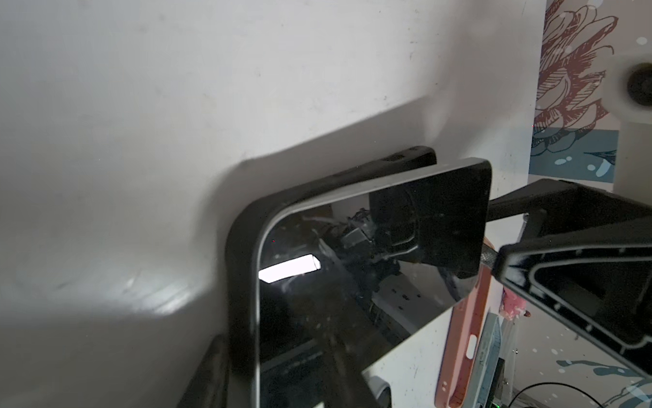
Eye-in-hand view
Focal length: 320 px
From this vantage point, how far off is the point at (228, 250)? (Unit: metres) That's 0.090 meters.
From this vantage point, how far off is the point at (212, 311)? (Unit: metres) That's 0.092 meters.
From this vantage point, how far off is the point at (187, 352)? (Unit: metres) That's 0.088 meters.
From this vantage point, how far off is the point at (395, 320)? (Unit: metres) That's 0.143 meters.
